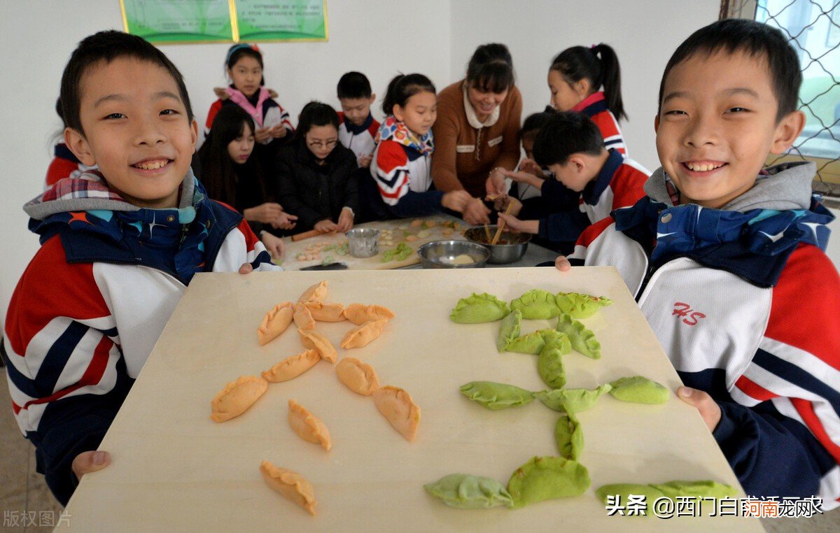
### How far from the camera would you say the stainless steel bowl at (450,252) is? Answer in a sentence.
From the look of it, the stainless steel bowl at (450,252) is 1869 mm from the camera.

### Set the gripper width for the green dough dumpling at (470,492): how wide is it? Answer in a sentence.
A grasp on the green dough dumpling at (470,492) requires a jaw opening of about 29 mm.

### How far does the orange dumpling at (398,410) lie from the point of view of this shot? Answer in a sentence.
In this image, the depth of the orange dumpling at (398,410) is roughly 675 mm.

### How far do you reckon the orange dumpling at (398,410) is from the green dough dumpling at (470,492)? Answer in a sentence.
distance from the orange dumpling at (398,410) to the green dough dumpling at (470,492) is roughly 125 mm

